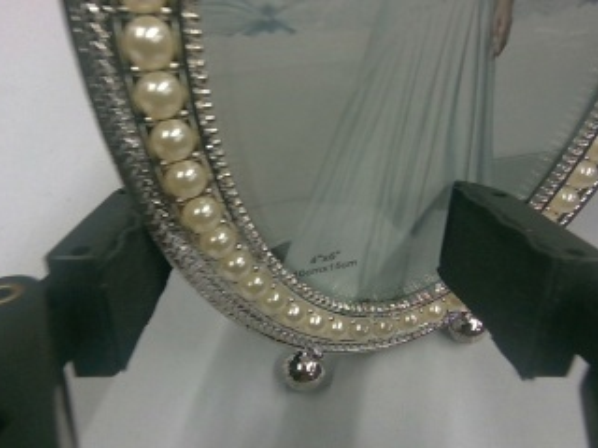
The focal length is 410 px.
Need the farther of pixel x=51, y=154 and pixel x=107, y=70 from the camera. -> I think pixel x=51, y=154.
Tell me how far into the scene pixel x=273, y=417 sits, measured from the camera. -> Estimated at 4.7 inches.
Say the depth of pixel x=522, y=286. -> Looks like 3.1 inches.
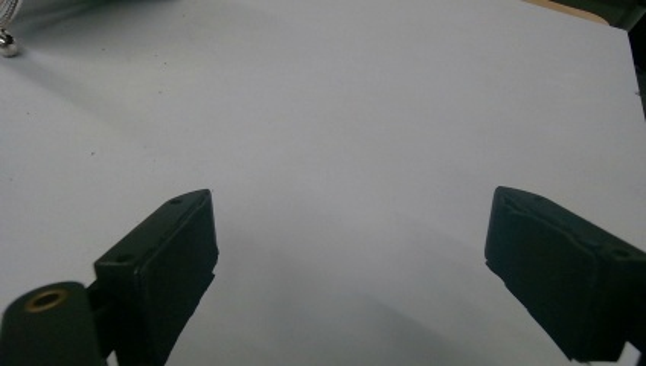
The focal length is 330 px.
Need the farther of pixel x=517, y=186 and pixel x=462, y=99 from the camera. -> I think pixel x=462, y=99.
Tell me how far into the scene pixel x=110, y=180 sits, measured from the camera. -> Estimated at 5.6 inches.
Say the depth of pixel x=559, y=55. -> Looks like 11.3 inches.
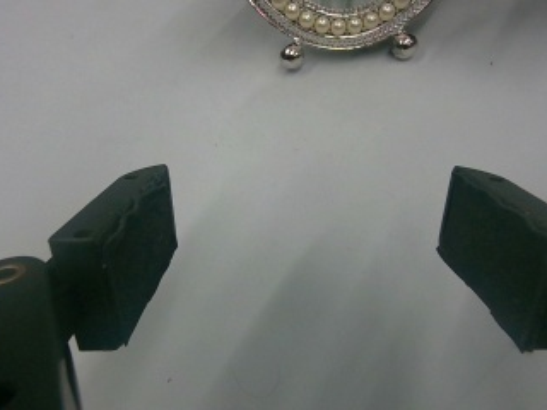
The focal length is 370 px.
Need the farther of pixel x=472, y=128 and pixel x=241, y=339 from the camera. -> I think pixel x=472, y=128.
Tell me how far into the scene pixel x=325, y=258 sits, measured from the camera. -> Estimated at 5.4 inches.
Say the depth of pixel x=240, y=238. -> Looks like 5.8 inches.
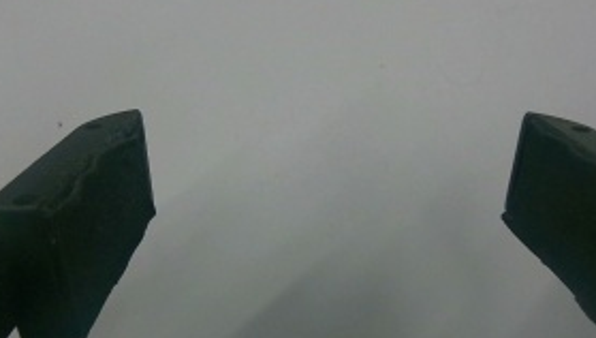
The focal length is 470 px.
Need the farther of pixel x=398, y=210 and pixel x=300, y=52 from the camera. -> I think pixel x=300, y=52.
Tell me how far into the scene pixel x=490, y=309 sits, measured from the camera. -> Estimated at 4.9 inches.
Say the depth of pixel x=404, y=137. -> Looks like 6.2 inches.
